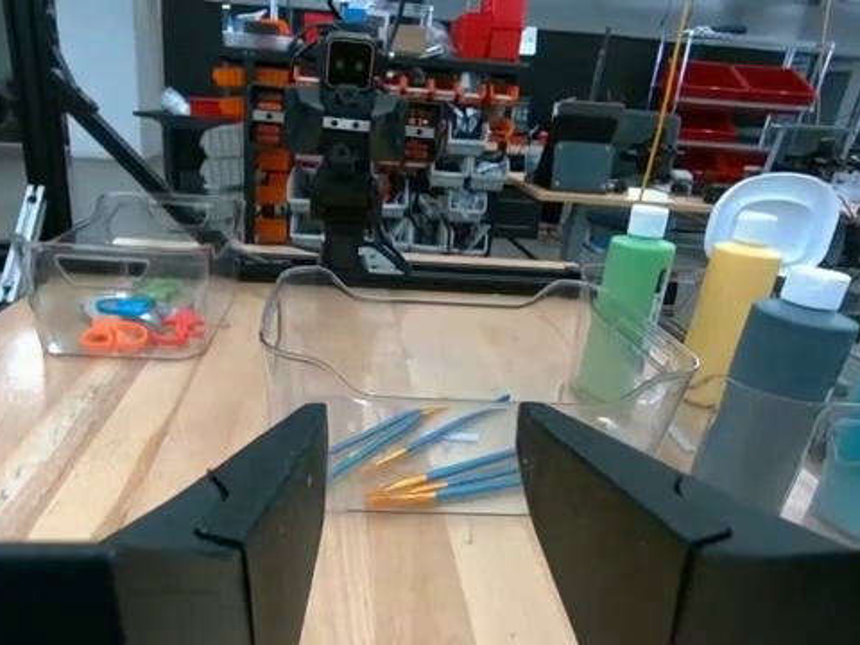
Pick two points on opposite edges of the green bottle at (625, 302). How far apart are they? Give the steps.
True span: about 4.7 cm
Endpoints: (598, 295), (657, 310)
Apparent span = sqrt((657 - 598)^2 + (310 - 295)^2) = 61 px
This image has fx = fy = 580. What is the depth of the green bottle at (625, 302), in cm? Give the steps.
Depth = focal length * true span / apparent span = 580 * 4.7 / 61 = 44.7 cm
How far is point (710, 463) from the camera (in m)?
0.34
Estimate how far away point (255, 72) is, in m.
2.48
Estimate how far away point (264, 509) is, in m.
0.07
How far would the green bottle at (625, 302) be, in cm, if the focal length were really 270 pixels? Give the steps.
Depth = focal length * true span / apparent span = 270 * 4.7 / 61 = 20.8 cm
